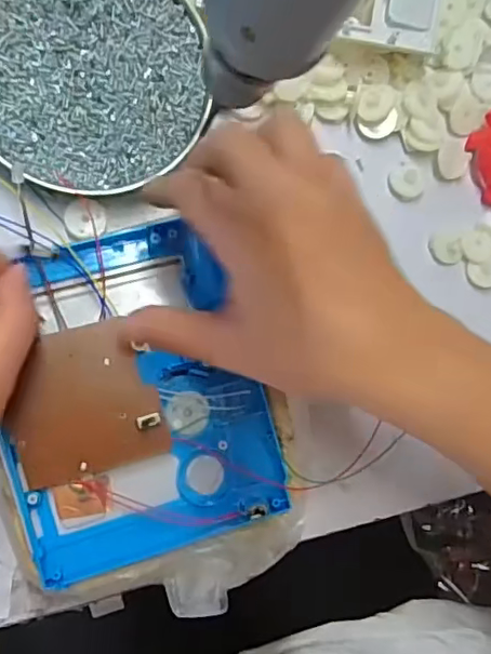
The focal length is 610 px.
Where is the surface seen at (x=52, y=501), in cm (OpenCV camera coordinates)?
(-10.0, 9.0, 30.8)

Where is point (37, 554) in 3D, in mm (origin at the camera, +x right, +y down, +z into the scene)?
(-103, 112, 292)

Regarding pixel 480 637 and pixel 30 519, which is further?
pixel 480 637

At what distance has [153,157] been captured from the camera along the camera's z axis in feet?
1.163

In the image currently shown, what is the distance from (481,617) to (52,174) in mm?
396

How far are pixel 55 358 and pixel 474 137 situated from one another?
0.291m

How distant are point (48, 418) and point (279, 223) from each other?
0.509 feet

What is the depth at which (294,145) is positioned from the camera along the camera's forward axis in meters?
0.278

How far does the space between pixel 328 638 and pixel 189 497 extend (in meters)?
0.157

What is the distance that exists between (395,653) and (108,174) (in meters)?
0.337

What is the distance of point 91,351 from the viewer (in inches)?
12.24

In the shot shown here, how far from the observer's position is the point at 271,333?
0.808 feet

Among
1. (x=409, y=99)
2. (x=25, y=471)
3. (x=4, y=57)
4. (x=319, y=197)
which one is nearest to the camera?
(x=319, y=197)

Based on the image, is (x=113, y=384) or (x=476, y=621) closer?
(x=113, y=384)

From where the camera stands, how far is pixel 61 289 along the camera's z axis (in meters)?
0.314

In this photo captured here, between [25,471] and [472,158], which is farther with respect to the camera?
[472,158]

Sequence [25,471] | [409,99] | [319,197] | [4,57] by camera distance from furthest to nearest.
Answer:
[409,99] → [4,57] → [25,471] → [319,197]

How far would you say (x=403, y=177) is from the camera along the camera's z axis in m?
0.391

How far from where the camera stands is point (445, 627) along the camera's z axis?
0.395 meters

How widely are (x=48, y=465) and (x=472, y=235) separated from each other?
11.37 inches

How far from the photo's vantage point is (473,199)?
0.398m

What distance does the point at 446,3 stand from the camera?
40.3cm

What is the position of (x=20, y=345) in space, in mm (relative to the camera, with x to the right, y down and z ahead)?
(-96, 8, 259)
